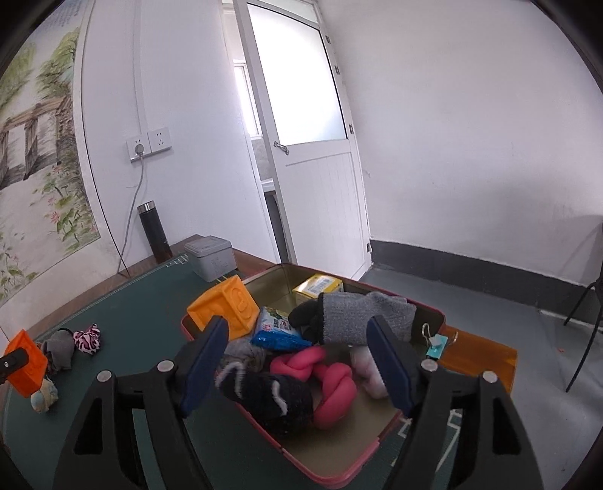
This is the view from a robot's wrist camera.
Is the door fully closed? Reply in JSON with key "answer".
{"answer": "no"}
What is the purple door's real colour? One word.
White
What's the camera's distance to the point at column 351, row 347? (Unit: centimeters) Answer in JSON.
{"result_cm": 20.4}
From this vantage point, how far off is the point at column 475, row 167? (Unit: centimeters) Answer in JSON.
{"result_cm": 98.7}
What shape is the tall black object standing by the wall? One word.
Cylindrical
